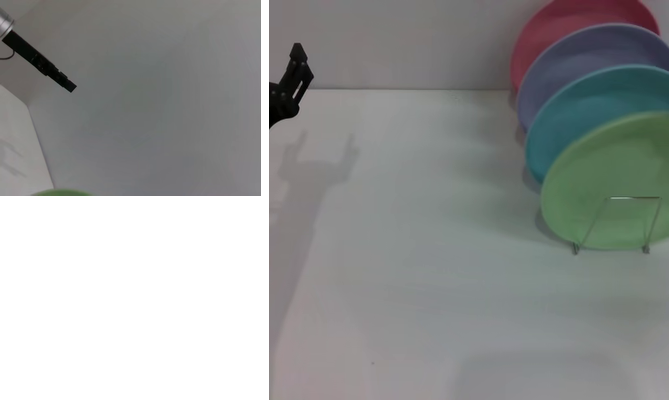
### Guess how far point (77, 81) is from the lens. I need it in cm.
87.6

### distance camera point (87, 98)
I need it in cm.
80.4

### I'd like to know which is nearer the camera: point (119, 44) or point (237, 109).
point (237, 109)

